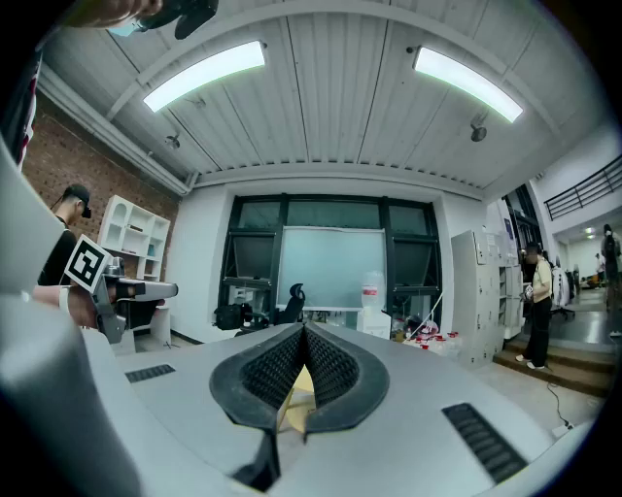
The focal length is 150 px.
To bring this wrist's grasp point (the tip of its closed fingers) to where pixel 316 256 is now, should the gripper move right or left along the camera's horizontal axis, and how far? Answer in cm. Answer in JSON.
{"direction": "right", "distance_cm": 10.3}

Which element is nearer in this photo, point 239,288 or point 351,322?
point 351,322

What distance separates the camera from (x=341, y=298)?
2.015 meters

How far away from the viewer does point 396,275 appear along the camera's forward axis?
208.4 centimetres

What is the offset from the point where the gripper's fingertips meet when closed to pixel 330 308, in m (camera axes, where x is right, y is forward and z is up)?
(0.308, 1.893, -0.772)

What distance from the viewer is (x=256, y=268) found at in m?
2.259

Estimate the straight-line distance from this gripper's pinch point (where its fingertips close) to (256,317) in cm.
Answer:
184.2

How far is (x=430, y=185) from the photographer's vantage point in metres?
1.796

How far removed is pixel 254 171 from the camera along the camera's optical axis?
2.027 metres

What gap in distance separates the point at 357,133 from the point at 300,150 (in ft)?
2.468

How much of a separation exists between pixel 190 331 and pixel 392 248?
329.7cm

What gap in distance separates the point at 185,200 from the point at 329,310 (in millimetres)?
3163

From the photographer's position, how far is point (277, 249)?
210.4 centimetres

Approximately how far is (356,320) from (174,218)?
3.571m

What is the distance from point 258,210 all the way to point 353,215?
1.615 meters

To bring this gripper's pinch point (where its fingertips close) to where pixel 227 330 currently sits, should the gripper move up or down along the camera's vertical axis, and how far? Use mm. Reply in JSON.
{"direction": "down", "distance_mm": 1045}

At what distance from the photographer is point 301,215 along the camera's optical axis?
7.732 feet

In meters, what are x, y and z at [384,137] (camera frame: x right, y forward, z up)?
(0.880, 1.375, 1.336)

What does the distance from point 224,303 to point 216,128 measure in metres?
2.491

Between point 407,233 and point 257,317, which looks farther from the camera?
point 407,233

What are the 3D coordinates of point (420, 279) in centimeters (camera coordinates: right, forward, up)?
(182.1, 207.0, -47.5)

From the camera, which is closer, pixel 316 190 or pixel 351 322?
pixel 351 322

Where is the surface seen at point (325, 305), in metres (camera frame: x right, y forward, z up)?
(0.218, 2.015, -0.786)

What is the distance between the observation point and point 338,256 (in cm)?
211.6

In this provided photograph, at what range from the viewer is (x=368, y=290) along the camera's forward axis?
57.57 inches
